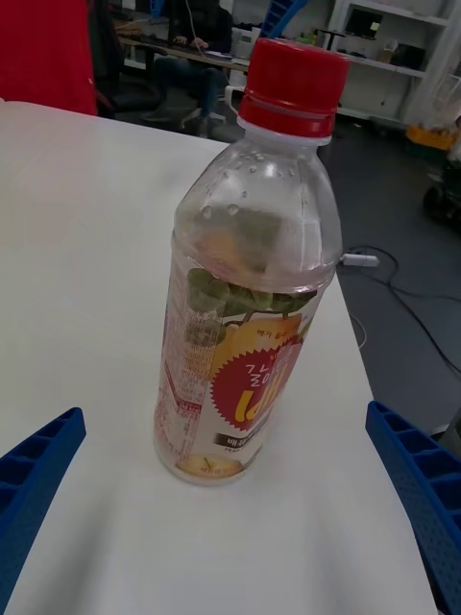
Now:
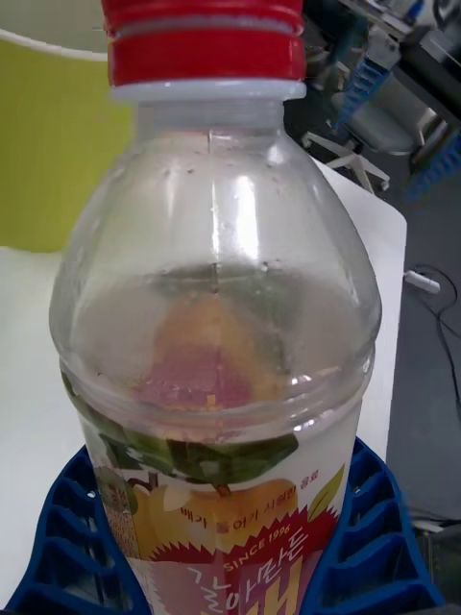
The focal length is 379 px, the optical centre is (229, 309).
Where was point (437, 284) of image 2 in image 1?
[374, 258]
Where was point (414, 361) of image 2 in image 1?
[383, 330]
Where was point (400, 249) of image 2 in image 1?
hidden
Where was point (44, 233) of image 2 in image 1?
out of view
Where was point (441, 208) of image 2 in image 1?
[350, 196]
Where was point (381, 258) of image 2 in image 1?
hidden
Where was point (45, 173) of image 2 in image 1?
out of view
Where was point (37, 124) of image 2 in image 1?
out of view
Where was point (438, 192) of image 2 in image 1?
[342, 186]
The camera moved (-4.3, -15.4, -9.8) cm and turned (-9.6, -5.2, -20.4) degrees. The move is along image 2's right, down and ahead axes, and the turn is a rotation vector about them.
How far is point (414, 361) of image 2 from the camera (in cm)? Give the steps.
Match in image 1: (383, 330)
Lens distortion: small
Without the rotation = (383, 330) rotated by (9.6, 5.2, 20.4) degrees = (416, 328)
Disparity in y = 328 − 361 = -33 px
Pixels from centre = 328 − 309 = 19 px
Depth = (focal length × move down − pixels from centre × move ahead) / disparity = (379 × (-15.4) − 19 × (-9.8)) / (-33) = (-5836.6 − (-186.2)) / (-33) = -5650.4 / (-33) = 171.2 cm
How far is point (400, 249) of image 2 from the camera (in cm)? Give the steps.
Match in image 1: hidden, so can't triangulate
Estimated depth ≈ 69.7 cm
